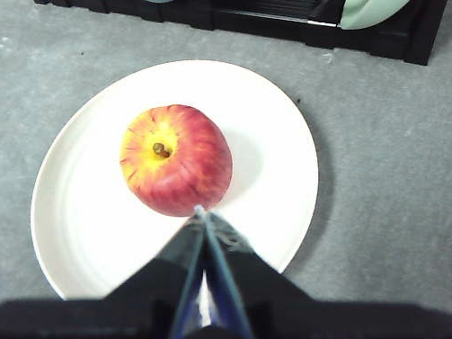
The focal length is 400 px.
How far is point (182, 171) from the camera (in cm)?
22.9
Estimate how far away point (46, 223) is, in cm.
28.5
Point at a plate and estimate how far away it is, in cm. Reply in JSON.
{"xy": [95, 234], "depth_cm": 28.8}
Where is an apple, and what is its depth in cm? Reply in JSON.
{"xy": [175, 152], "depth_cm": 23.6}
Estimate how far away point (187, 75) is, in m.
0.324
